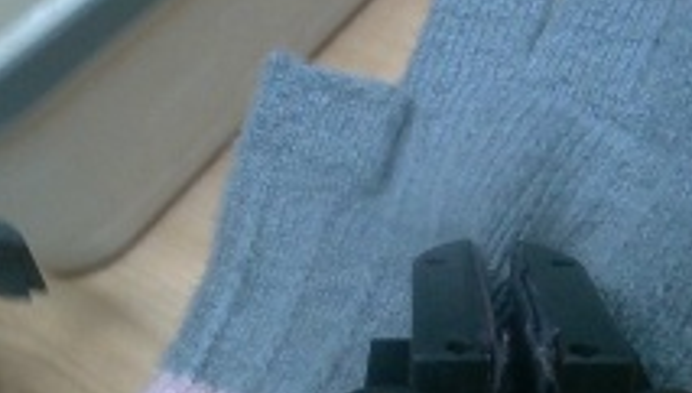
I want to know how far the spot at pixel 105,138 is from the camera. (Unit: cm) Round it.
25
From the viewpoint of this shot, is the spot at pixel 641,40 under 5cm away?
No
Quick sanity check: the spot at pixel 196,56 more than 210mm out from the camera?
Yes
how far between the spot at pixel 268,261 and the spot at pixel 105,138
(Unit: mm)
118
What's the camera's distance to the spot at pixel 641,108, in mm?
110
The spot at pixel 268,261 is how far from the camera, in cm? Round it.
15
